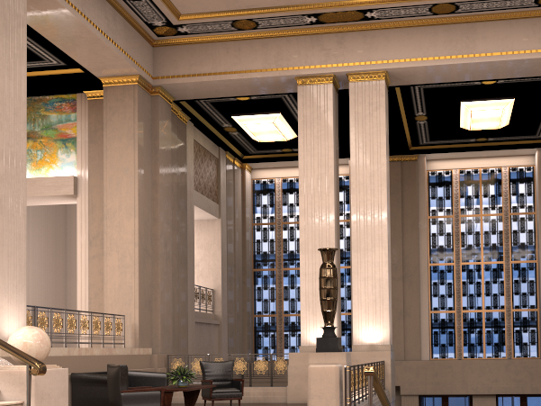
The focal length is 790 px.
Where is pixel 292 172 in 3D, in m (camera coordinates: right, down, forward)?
(0.64, -0.87, 23.41)

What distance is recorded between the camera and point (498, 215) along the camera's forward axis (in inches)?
861

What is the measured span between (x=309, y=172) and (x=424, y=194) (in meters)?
7.11

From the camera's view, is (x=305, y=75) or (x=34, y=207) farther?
(x=34, y=207)

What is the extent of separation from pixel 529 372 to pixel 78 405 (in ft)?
41.5

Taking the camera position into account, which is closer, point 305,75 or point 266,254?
point 305,75

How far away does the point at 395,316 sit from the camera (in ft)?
70.1

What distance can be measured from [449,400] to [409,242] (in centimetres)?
445

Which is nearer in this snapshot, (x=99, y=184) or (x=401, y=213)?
(x=99, y=184)

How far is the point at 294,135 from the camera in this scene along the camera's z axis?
20.5 meters

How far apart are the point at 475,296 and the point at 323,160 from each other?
8271 millimetres

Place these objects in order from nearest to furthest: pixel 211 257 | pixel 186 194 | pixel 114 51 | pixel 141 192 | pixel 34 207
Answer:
pixel 114 51, pixel 141 192, pixel 186 194, pixel 211 257, pixel 34 207

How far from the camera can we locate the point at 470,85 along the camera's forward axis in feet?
55.5

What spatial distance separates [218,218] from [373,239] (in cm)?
663

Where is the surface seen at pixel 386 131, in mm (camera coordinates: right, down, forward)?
(2264, -1369, 15653)

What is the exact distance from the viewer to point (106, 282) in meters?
15.5

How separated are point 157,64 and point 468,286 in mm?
10519

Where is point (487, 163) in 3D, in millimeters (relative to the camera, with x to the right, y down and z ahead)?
(6057, -1113, 22160)

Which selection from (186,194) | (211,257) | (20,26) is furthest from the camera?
(211,257)

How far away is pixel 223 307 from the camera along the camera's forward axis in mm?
20708

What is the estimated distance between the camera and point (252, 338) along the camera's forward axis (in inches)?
896

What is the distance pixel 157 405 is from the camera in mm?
10872

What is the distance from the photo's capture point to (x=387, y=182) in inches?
609
